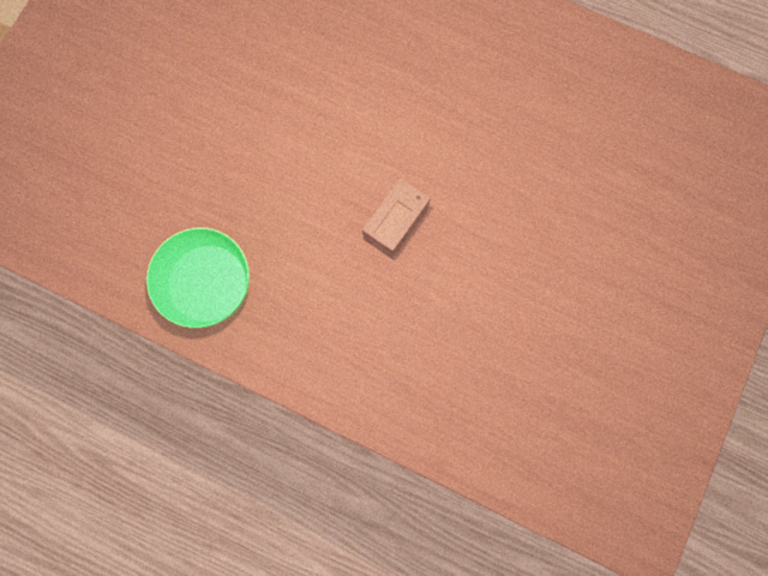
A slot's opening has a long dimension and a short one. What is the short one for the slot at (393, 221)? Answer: ~0.026 m
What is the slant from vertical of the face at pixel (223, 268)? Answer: ~90°
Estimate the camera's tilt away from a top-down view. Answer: ~10°
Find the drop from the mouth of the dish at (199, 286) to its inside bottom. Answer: ~0.046 m
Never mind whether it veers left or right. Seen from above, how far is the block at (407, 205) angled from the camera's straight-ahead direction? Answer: ~35°
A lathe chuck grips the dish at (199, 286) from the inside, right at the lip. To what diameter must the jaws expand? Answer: ~0.136 m
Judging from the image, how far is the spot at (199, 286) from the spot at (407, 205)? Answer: ~0.321 m
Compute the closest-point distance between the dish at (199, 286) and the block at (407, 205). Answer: ~0.166 m
